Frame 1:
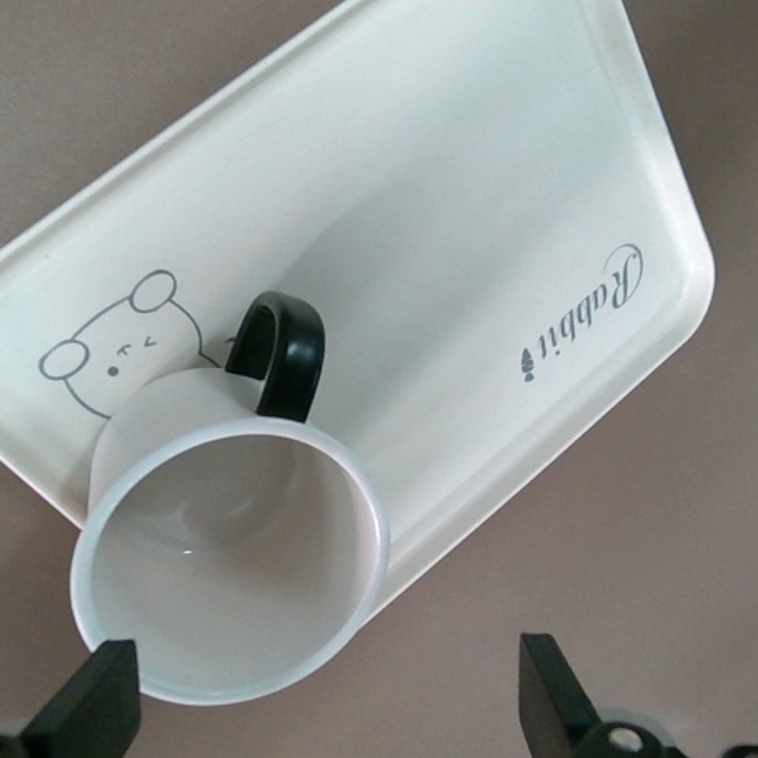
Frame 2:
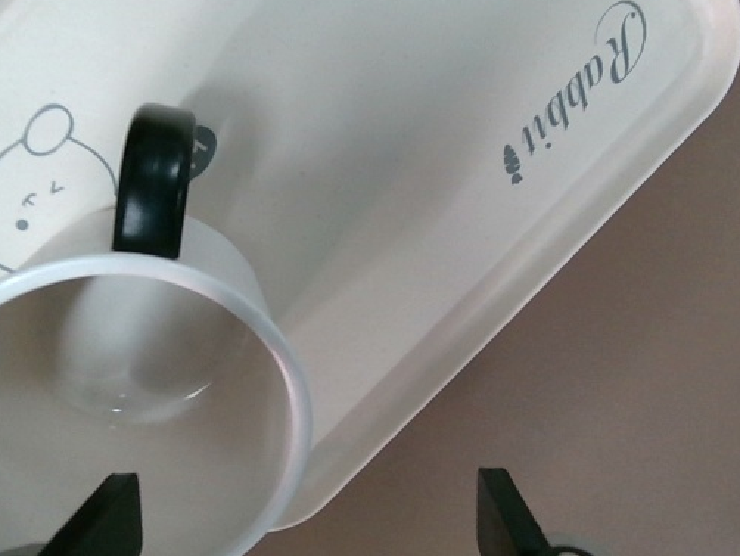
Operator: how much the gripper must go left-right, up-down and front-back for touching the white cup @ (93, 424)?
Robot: About 0.084 m left, 0.000 m up and 0.046 m forward.
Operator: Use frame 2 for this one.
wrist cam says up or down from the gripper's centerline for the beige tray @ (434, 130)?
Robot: In the picture, up.
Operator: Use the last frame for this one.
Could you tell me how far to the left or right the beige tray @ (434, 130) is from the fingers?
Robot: Approximately 0.044 m right.
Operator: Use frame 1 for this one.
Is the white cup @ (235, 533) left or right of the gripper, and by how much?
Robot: I'd say 0.050 m left.
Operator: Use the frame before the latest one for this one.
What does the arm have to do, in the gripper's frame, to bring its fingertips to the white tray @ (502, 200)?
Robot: Travel 0.067 m right, 0.143 m up and 0.136 m forward.
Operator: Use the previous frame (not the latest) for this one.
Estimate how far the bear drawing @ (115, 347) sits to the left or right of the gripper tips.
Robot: Roughly 0.088 m left.
